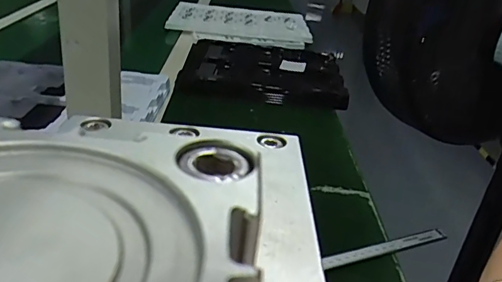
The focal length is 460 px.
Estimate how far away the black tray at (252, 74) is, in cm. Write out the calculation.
Opposite edges: (177, 75), (349, 93)
Real size ≈ 36.9 cm
Apparent size = √((349 - 177)² + (93 - 75)²) = 173 px
Distance from the camera = focal length · real size / apparent size = 460 · 36.9 / 173 = 98.1 cm
